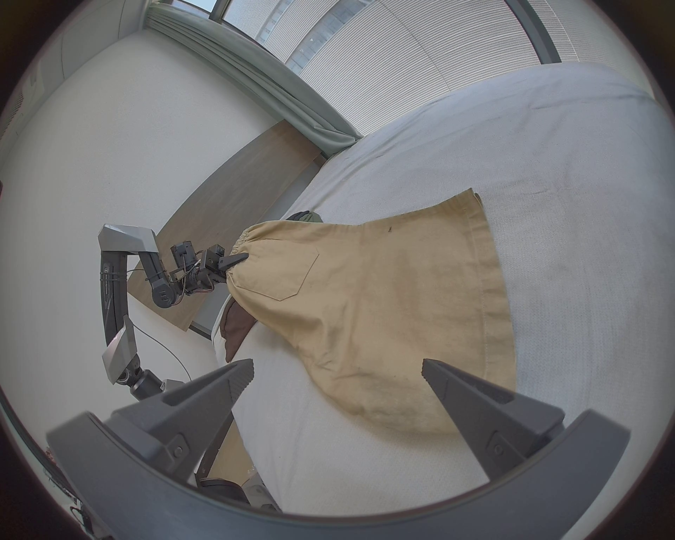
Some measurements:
depth from camera for the surface at x=289, y=186
I need it in centimetres. Number only. Answer: 112.5
Depth estimate for the surface at x=473, y=146, please. I need it in centimetres. Number only. Answer: 25.3
Estimate the camera's range to the surface at x=374, y=117. I need it in centimetres. Number only. Answer: 97.5
Could you check if the surface at x=417, y=417 is closer to the camera than 19 centimeters? Return a boolean. Answer: true
What's the depth to the surface at x=403, y=366, in centimetres? Number only. Answer: 15.5
At what distance from the camera does the surface at x=243, y=175 appear, in centimetres? Number only. Answer: 93.7
Work out how far the surface at x=258, y=342 is from the camera's viewpoint. I need it in centimetres. Number only. Answer: 37.6
